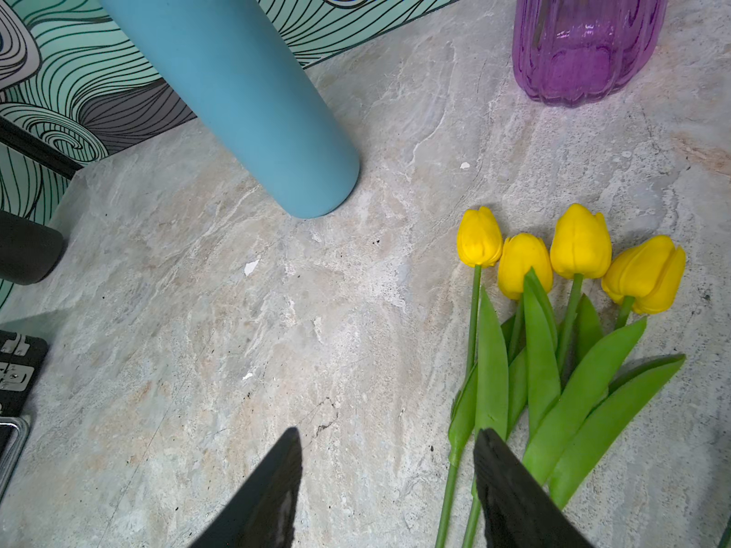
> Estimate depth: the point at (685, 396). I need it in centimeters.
About 16.5 cm
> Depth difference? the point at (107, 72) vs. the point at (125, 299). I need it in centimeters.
About 12.0 cm
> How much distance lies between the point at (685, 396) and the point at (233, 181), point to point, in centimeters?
About 50.0 cm
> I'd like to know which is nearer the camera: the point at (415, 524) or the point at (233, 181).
The point at (415, 524)
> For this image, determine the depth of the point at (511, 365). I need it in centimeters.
About 19.2 cm
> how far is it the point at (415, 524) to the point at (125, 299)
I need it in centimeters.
About 44.7 cm
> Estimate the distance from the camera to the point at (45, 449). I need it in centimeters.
About 38.2 cm
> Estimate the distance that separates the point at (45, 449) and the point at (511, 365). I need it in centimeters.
About 51.9 cm
